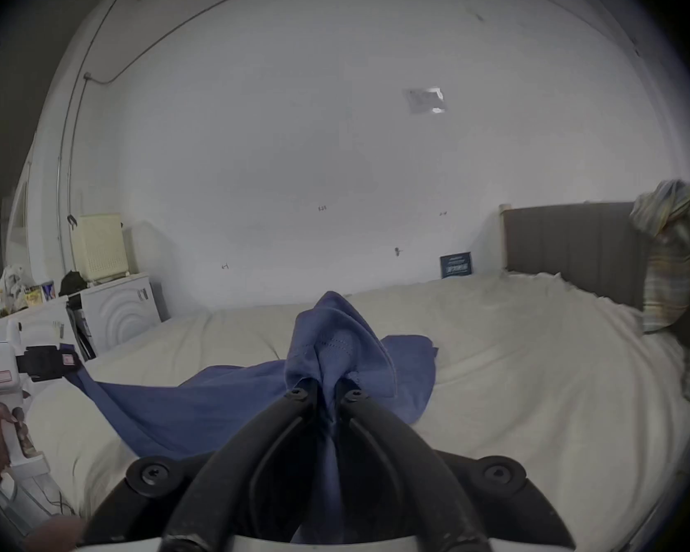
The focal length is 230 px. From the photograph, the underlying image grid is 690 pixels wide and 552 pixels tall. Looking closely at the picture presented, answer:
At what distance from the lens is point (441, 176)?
108.8 cm

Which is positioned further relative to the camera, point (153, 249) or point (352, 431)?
point (153, 249)

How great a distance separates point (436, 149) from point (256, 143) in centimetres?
98.1

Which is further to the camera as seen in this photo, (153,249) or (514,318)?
(153,249)

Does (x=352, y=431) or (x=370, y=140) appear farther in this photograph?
(x=370, y=140)

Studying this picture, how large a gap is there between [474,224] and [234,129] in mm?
1467

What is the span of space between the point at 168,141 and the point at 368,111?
4.451 feet

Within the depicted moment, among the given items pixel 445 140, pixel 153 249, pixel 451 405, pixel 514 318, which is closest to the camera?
pixel 451 405

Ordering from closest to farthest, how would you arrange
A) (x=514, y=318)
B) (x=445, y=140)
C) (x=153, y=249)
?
(x=514, y=318) < (x=445, y=140) < (x=153, y=249)

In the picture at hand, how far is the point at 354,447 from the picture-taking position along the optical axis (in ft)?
0.227

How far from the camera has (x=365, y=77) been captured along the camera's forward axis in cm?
100.7

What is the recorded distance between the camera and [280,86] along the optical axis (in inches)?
41.19

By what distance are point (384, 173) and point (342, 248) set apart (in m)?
0.443

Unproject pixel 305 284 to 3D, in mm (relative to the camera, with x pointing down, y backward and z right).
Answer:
(47, -1249, -213)

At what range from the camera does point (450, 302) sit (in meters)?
0.779

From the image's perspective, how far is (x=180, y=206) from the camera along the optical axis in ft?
4.035

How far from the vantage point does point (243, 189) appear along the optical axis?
118.1 cm

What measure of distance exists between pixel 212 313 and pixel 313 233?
0.717 metres

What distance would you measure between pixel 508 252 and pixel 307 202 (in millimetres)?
1060

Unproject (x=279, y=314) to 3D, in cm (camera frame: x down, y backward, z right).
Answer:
(16.9, -99.1, -28.4)

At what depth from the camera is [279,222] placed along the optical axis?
1.202m

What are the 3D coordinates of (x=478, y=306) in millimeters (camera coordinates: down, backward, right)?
(98, -681, 434)

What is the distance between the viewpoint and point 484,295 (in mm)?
754
